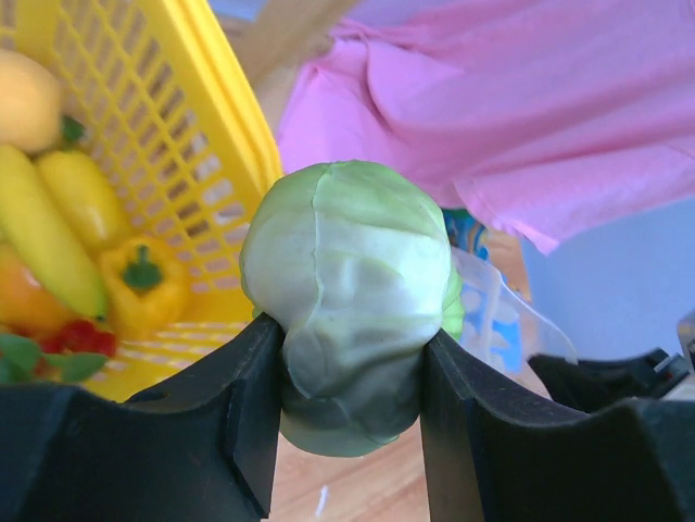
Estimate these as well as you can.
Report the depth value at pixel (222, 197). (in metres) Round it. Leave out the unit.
0.28

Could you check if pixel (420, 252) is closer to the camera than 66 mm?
No.

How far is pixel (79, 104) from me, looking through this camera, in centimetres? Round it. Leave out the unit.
35

